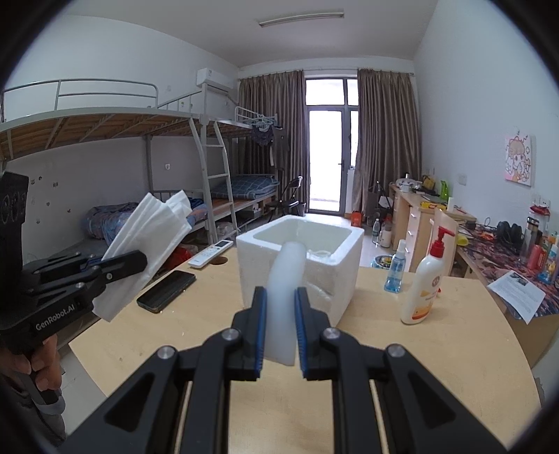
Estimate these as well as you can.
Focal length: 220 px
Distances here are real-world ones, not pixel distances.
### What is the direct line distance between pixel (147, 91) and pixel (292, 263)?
Estimated: 3.04 meters.

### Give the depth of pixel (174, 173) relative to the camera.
2.63 meters from the camera.

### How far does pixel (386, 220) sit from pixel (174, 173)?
Approximately 2.98 meters.

